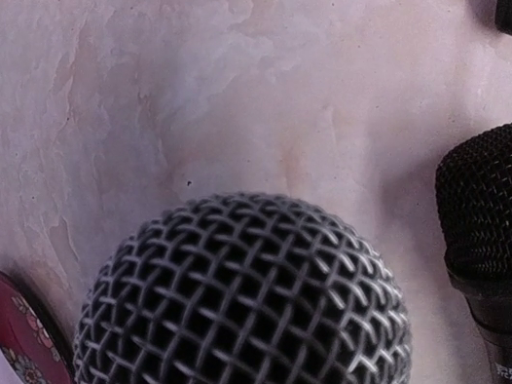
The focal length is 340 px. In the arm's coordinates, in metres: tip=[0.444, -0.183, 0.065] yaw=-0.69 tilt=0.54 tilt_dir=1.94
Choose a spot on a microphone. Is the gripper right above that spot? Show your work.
Microphone: pixel (490, 177)
Spot straight below the gripper: (295, 283)
Gap right in the image ≈ 0.062 m
Gap up in the image ≈ 0.057 m
Image right, in the arm's axes = (cos(yaw), sin(yaw)) = (cos(-0.69), sin(-0.69)) = (0.771, -0.637)
Image up, in the arm's axes = (-sin(yaw), cos(yaw)) = (0.637, 0.771)
Move = gap right × image right + gap up × image up = 0.062 × (0.771, -0.637) + 0.057 × (0.637, 0.771) = (0.084, 0.004) m
New position = tip + move = (0.444, -0.183) + (0.084, 0.004) = (0.528, -0.179) m
Distance to move = √(0.084² + 0.004²) = 0.084 m
Lined up (within 0.02 m)? 0.084 ≥ 0.02, so no
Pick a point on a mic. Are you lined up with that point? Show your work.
Mic: pixel (507, 16)
Spot straight below the gripper: (295, 283)
Gap right in the image ≈ 0.078 m
Gap up in the image ≈ 0.106 m
Image right, in the arm's axes = (cos(yaw), sin(yaw)) = (cos(-0.69), sin(-0.69)) = (0.771, -0.637)
Image up, in the arm's axes = (-sin(yaw), cos(yaw)) = (0.637, 0.771)
Move = gap right × image right + gap up × image up = 0.078 × (0.771, -0.637) + 0.106 × (0.637, 0.771) = (0.128, 0.032) m
New position = tip + move = (0.444, -0.183) + (0.128, 0.032) = (0.572, -0.151) m
Distance to move = √(0.128² + 0.032²) = 0.132 m
Lined up (within 0.02 m)? 0.132 ≥ 0.02, so no
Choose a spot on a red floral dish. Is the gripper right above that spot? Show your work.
Red floral dish: pixel (35, 350)
Spot straight below the gripper: (295, 283)
Gap right in the image ≈ -0.242 m
Gap up in the image ≈ -0.135 m
Image right, in the arm's axes = (cos(yaw), sin(yaw)) = (cos(-0.69), sin(-0.69)) = (0.771, -0.637)
Image up, in the arm's axes = (-sin(yaw), cos(yaw)) = (0.637, 0.771)
Move = gap right × image right + gap up × image up = -0.242 × (0.771, -0.637) + (-0.135) × (0.637, 0.771) = (-0.273, 0.050) m
New position = tip + move = (0.444, -0.183) + (-0.273, 0.050) = (0.171, -0.133) m
Distance to move = √((-0.273)² + 0.050²) = 0.278 m
Lined up (within 0.02 m)? 0.278 ≥ 0.02, so no
